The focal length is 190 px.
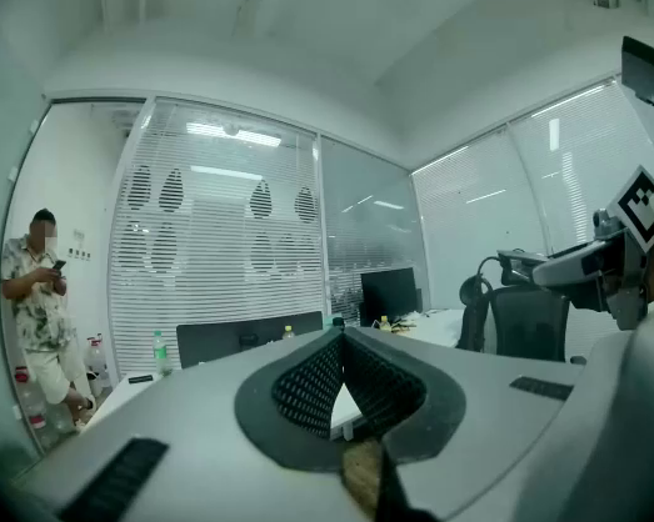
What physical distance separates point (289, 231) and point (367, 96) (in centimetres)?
197.2

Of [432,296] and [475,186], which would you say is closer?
[475,186]

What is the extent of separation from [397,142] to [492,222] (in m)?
1.381

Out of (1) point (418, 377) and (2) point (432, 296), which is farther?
(2) point (432, 296)

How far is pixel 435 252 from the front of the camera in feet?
5.872

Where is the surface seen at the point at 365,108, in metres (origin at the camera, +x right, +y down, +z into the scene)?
(0.418, -1.700, 1.668)

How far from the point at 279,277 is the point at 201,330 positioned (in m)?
0.499

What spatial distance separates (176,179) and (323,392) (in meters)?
1.209

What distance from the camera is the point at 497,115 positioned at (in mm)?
1037

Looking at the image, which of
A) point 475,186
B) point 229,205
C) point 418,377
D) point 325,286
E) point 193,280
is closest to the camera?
point 418,377

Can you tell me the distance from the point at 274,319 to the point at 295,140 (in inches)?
48.23

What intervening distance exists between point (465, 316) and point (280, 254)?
1.109 metres

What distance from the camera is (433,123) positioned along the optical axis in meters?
1.587

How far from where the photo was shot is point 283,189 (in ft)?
3.828

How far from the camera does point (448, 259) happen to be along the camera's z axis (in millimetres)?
1675

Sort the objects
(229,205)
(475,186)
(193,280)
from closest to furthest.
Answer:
1. (193,280)
2. (229,205)
3. (475,186)

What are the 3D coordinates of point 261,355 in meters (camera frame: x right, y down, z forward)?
(-0.030, 0.044, 0.082)

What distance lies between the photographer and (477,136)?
1.242m

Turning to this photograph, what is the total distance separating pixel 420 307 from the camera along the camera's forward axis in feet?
5.377

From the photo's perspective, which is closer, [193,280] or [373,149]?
[193,280]

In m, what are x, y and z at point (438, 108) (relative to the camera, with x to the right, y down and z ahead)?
(1.244, -1.696, 1.496)

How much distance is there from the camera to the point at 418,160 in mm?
1815

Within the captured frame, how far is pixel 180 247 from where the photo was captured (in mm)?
838
